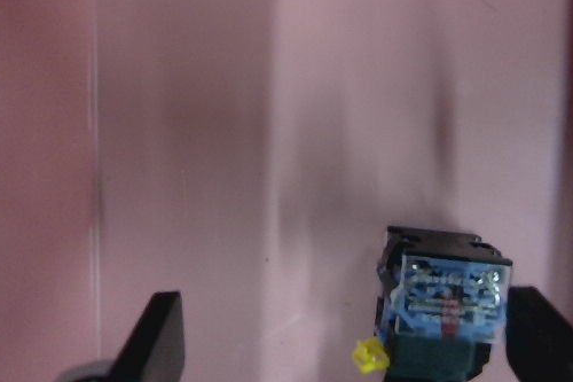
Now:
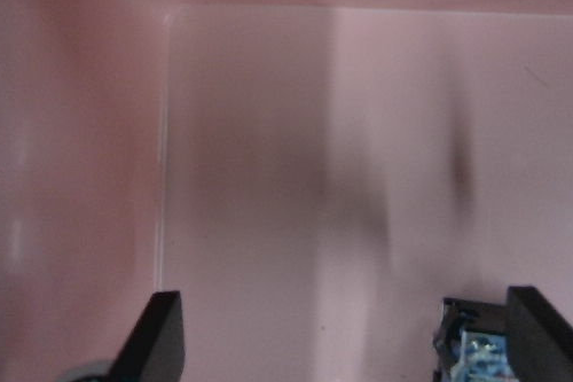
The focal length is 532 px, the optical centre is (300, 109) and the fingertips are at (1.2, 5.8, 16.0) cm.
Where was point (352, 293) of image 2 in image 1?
[296, 224]
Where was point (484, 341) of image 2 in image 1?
[423, 264]
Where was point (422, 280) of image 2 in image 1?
[366, 209]
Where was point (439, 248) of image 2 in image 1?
[384, 177]
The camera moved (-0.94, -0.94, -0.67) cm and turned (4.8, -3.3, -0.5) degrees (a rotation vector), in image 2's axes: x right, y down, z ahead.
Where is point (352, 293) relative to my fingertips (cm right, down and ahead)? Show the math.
In image 1: (296, 224)
Lens distortion: small
Corrected for the turn = (296, 224) rotated by (-4.8, 3.3, 0.5) degrees = (326, 272)
Shift in x = 326 - 352 = -26 px
Pixels from centre = 326 - 300 = 26 px
Depth = (focal length × move right - pixels from centre × move ahead) / shift = (532 × (-0.94) - 26 × (-0.67)) / (-26) = (-500.08 - (-17.42)) / (-26) = -482.66 / (-26) = 18.6 cm
Right of the camera = (x - centre x) × depth / focal length = (352 - 300) × 18.6 / 532 = 1.8 cm
Down from the camera = (y - centre y) × depth / focal length = (293 - 109) × 18.6 / 532 = 6.4 cm
Offset = (right, down, depth) - fingertips = (1.8, 6.4, 18.6) - (1.2, 5.8, 16.0) = (0.6, 0.6, 2.6) cm
Between the fingers? no
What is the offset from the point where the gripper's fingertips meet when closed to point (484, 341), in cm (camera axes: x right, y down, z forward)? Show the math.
In image 1: (423, 264)
Lens distortion: small
Corrected for the turn = (423, 264) rotated by (-4.8, 3.3, 0.5) degrees = (458, 318)
Shift in x = 458 - 484 = -26 px
Pixels from centre = 458 - 300 = 158 px
Depth = (focal length × move right - pixels from centre × move ahead) / shift = (532 × (-0.94) - 158 × (-0.67)) / (-26) = (-500.08 - (-105.86)) / (-26) = -394.22 / (-26) = 15.2 cm
Right of the camera = (x - centre x) × depth / focal length = (484 - 300) × 15.2 / 532 = 5.3 cm
Down from the camera = (y - centre y) × depth / focal length = (341 - 109) × 15.2 / 532 = 6.6 cm
Offset = (right, down, depth) - fingertips = (5.3, 6.6, 15.2) - (1.2, 5.8, 16.0) = (4.1, 0.8, -0.8) cm
Between the fingers? maybe
